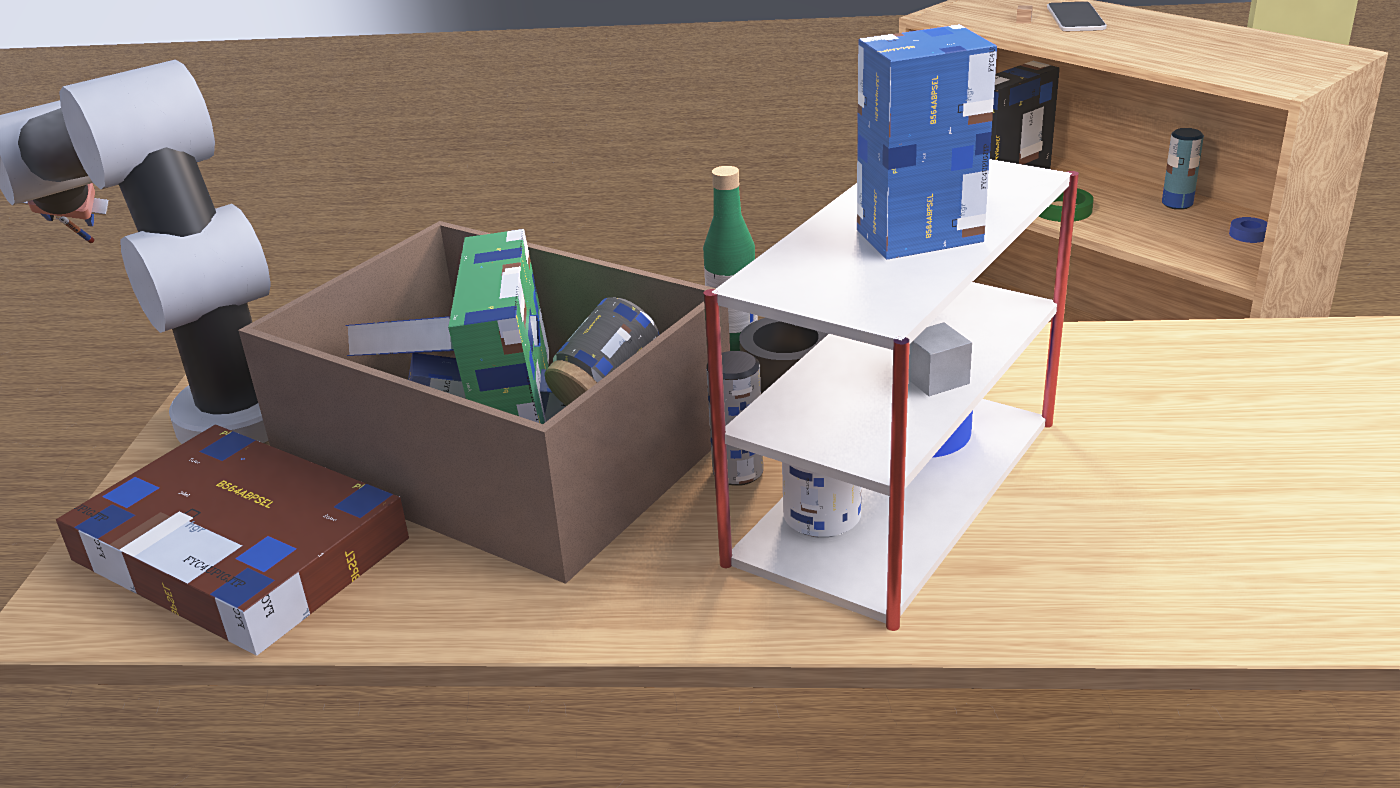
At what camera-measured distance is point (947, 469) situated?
4.338ft

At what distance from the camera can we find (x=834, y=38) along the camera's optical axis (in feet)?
17.73

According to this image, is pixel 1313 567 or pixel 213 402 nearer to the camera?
pixel 1313 567

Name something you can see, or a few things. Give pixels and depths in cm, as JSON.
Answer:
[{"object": "box", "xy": [924, 139], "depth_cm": 106.4}]

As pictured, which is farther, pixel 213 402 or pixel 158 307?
pixel 213 402

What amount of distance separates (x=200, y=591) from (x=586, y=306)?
1.681 ft

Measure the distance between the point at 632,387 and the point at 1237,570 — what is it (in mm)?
579

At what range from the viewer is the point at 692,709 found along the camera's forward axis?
7.177 feet

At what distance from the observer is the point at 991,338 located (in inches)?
49.86

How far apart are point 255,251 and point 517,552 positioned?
44.8cm

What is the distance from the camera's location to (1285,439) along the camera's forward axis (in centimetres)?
135.3

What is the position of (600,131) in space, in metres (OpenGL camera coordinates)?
(-0.353, 0.930, -4.606)

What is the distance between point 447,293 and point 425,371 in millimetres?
265

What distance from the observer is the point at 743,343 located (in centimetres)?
149.1

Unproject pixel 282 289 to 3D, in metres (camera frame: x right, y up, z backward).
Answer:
(-1.174, 0.294, -3.654)

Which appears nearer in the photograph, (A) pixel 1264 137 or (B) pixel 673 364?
(B) pixel 673 364

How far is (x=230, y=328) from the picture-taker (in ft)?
4.61

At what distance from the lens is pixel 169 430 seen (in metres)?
1.49
